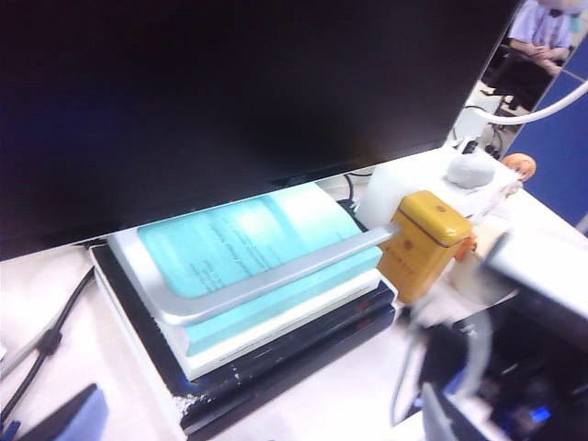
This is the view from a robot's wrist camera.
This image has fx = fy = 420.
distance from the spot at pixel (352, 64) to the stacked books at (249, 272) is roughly 0.213 m
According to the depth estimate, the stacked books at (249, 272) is 0.412 m from the camera.
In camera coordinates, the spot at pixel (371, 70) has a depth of 0.366 m.
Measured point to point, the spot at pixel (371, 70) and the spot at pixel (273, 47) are 0.117 m apart.
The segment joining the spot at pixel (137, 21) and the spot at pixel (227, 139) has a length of 0.107 m.
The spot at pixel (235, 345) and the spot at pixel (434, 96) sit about 0.338 m from each other.
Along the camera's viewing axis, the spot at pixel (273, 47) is 0.282 m out.
